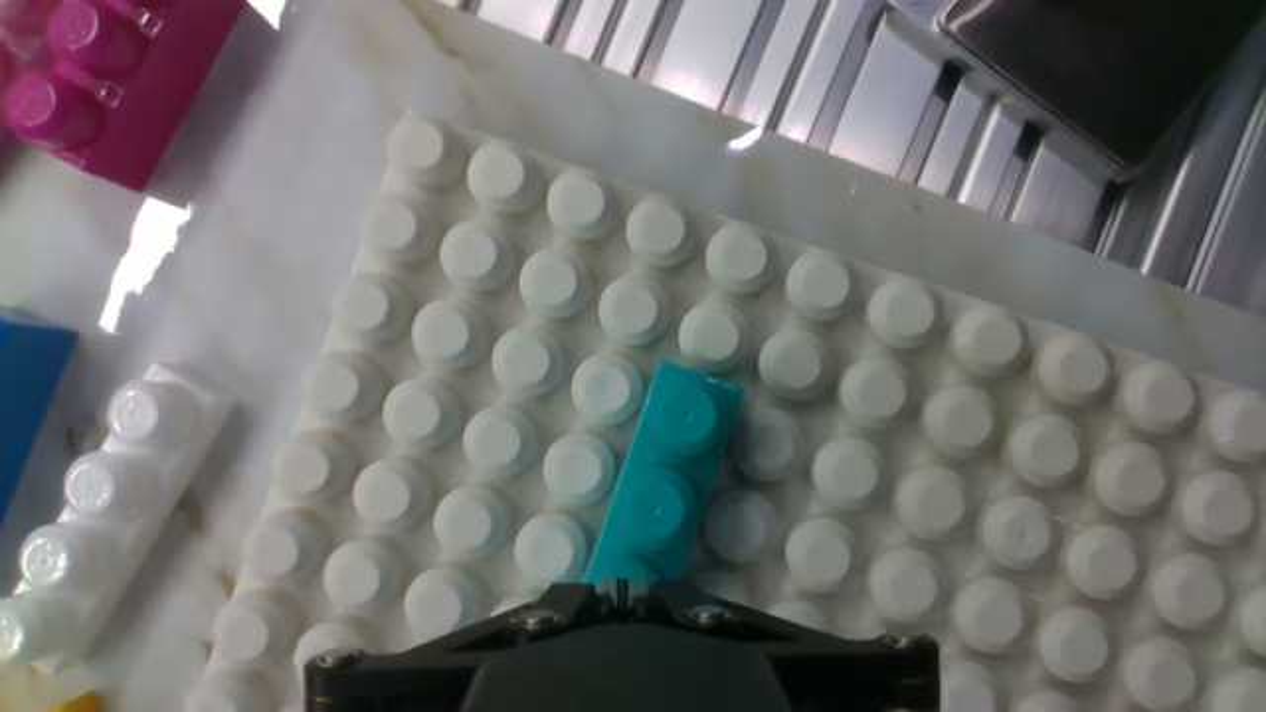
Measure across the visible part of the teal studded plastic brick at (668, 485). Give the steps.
Real size ~ 3.1 cm
Edges: (622, 470), (706, 499)
Size in the image = sqrt((706 - 622)**2 + (499 - 470)**2) = 89 px
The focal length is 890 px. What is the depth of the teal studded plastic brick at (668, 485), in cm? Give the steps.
Distance = focal length * real size / size in the image = 890 * 3.1 / 89 = 31.0 cm
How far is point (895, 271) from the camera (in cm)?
33.6
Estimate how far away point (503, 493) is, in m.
0.343
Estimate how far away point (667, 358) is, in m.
0.342
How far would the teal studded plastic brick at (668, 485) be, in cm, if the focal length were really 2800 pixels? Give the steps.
Distance = focal length * real size / size in the image = 2800 * 3.1 / 89 = 97.5 cm
